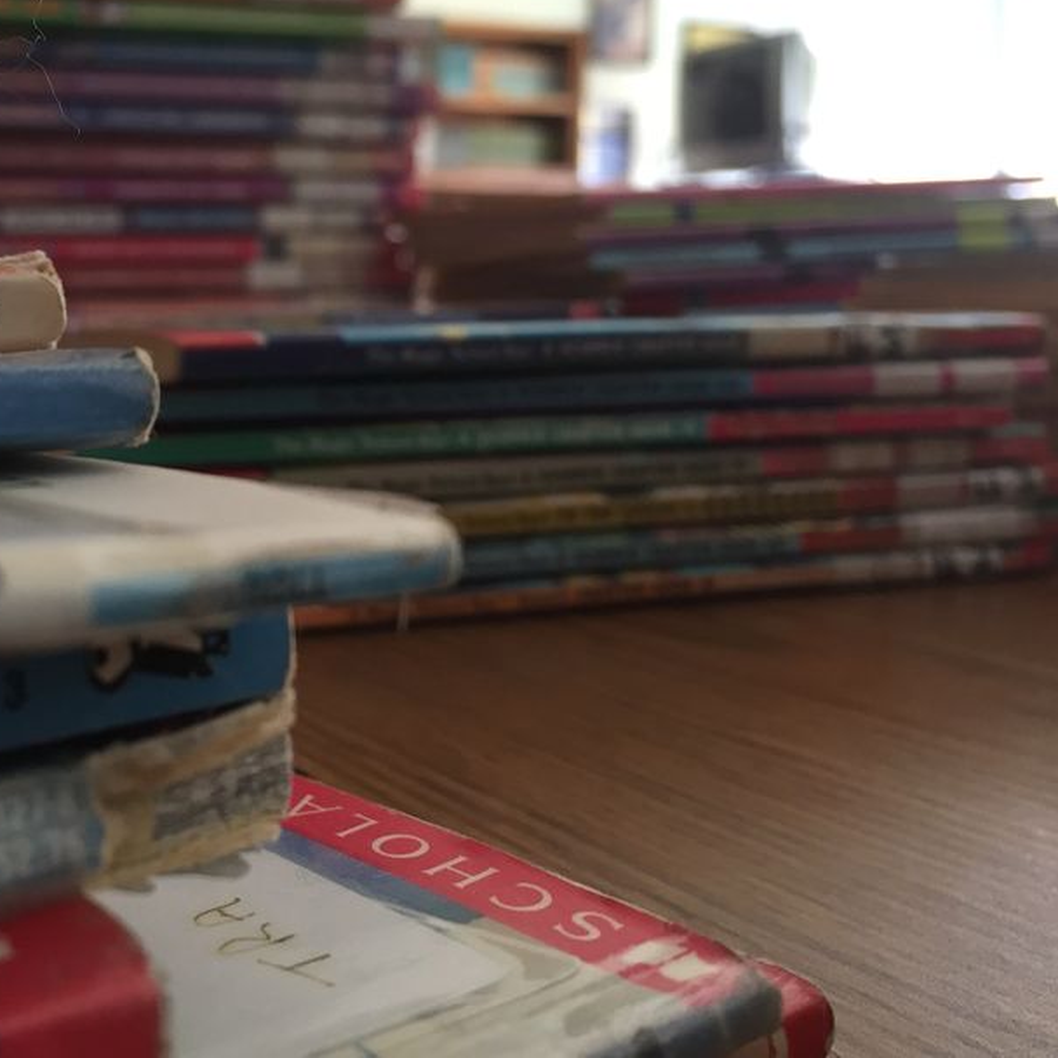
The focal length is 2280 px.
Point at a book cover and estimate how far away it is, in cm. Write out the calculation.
Location: (578, 347)
Edges: (154, 354), (1044, 333)
Size in the image = sqrt((1044 - 154)**2 + (354 - 333)**2) = 890 px
True size ~ 17.2 cm
Distance = focal length * true size / size in the image = 2280 * 17.2 / 890 = 44.1 cm
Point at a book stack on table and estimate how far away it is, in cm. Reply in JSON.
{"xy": [646, 446], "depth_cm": 45.3}
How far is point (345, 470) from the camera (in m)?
0.435
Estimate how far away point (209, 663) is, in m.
0.275
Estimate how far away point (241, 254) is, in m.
0.655
